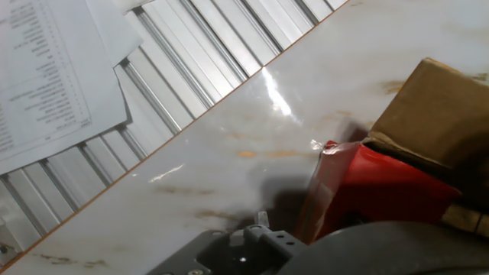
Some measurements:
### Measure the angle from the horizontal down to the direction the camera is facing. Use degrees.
Approximately 85 degrees.

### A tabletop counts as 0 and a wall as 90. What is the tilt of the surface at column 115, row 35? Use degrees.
Approximately 3 degrees.

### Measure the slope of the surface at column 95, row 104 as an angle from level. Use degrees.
Approximately 2 degrees.

